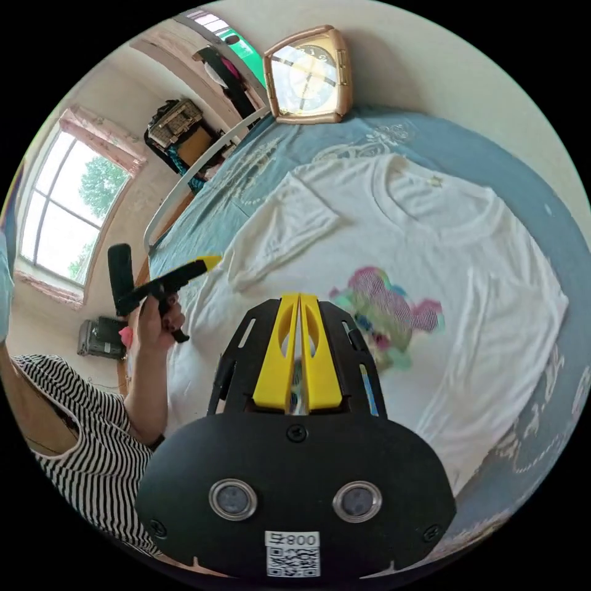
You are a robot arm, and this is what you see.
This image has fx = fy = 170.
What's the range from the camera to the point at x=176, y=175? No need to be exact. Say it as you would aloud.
Two hundred sixteen centimetres.
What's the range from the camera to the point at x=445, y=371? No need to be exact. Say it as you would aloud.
Seventeen centimetres.
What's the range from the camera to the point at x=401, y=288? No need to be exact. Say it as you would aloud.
Twenty-four centimetres.
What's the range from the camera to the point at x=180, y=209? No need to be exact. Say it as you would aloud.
Two hundred fifty-eight centimetres.
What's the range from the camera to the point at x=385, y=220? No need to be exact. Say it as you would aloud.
Twenty-eight centimetres.
